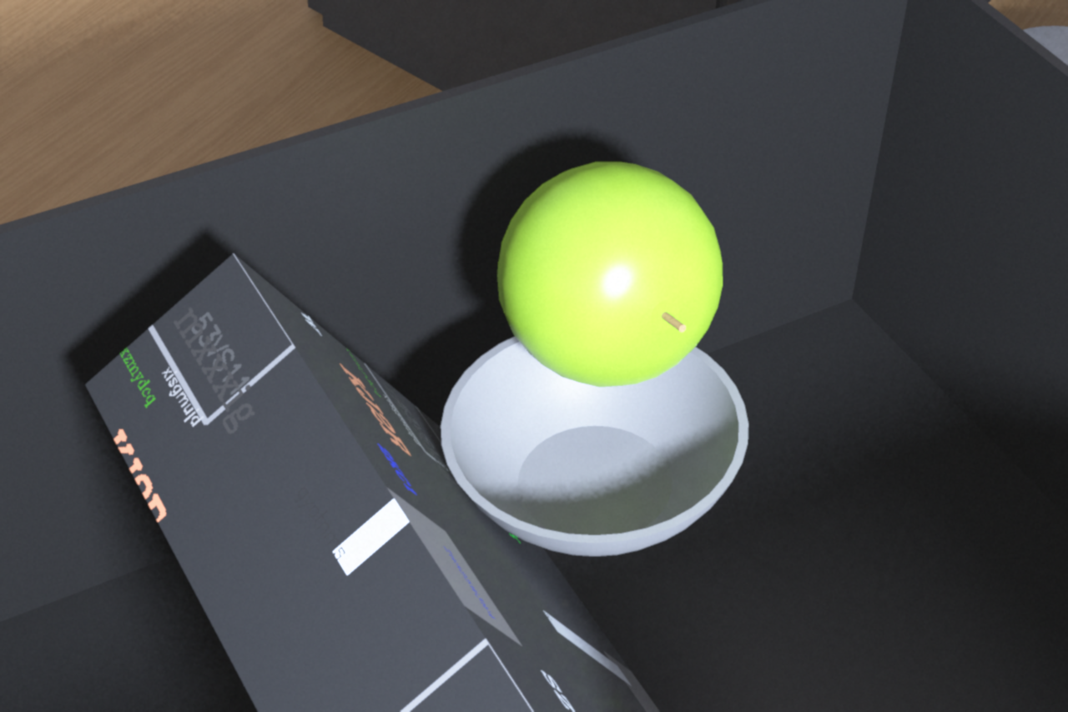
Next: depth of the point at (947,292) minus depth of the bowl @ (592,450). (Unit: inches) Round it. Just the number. 4
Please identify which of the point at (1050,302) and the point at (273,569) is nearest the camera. point at (273,569)
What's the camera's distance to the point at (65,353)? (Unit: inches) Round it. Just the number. 23
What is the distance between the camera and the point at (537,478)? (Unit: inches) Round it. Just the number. 24
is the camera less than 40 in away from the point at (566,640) yes
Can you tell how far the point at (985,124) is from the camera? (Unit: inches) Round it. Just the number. 26
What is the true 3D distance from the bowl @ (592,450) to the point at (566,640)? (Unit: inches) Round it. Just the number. 4
